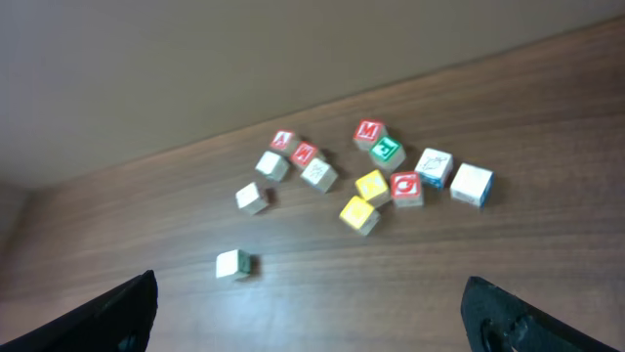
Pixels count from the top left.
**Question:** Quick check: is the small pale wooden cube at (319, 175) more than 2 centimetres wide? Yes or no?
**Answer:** Yes.

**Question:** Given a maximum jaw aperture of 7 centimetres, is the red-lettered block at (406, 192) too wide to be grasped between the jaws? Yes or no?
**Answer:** No.

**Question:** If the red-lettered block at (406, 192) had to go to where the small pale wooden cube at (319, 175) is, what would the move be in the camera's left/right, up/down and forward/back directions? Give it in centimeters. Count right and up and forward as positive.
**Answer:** [-9.4, 1.8, 5.9]

